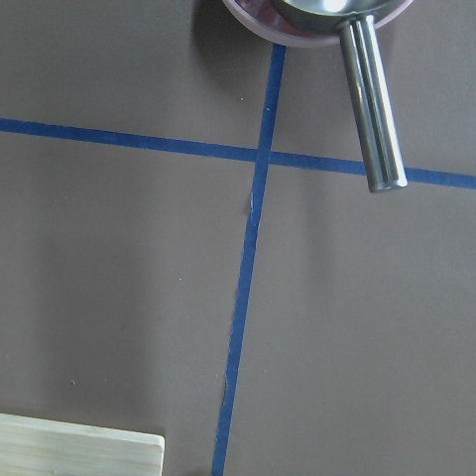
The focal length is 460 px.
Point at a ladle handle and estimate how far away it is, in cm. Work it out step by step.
Position in the image: (358, 39)
Endpoints: (355, 20), (389, 189)
Size in pixels = sqrt((389 - 355)^2 + (189 - 20)^2) = 172 px
True size: about 9.3 cm
Distance = focal length * true size / size in pixels = 460 * 9.3 / 172 = 24.9 cm
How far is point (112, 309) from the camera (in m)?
0.37
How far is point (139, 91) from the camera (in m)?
0.35
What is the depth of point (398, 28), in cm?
34.2
